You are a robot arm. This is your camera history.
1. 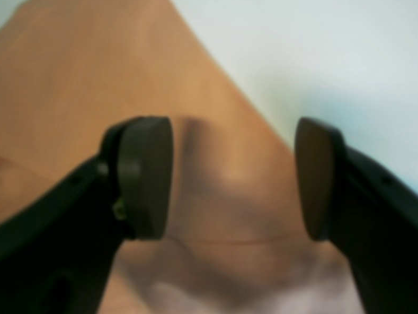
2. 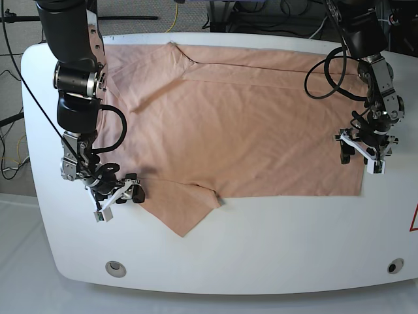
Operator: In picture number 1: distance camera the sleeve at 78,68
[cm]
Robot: Estimated at 18.5 centimetres.
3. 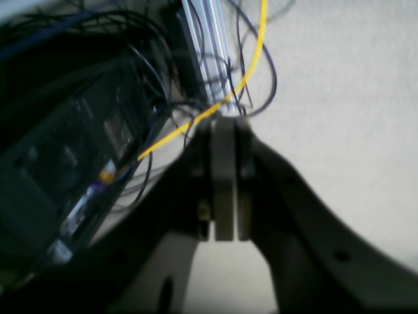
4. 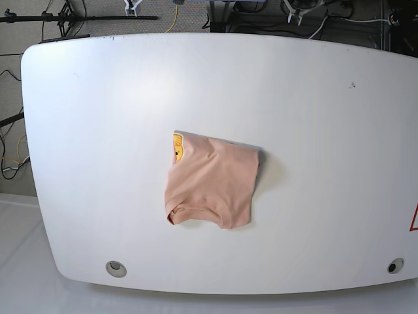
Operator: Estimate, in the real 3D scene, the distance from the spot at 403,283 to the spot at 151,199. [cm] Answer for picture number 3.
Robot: Roughly 5.9 centimetres in a straight line.
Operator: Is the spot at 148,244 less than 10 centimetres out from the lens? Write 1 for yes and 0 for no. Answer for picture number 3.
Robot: 1
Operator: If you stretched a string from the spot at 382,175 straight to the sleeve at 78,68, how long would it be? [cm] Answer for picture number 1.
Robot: About 17.9 centimetres.
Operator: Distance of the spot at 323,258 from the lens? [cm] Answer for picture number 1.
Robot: 12.4 centimetres from the camera.
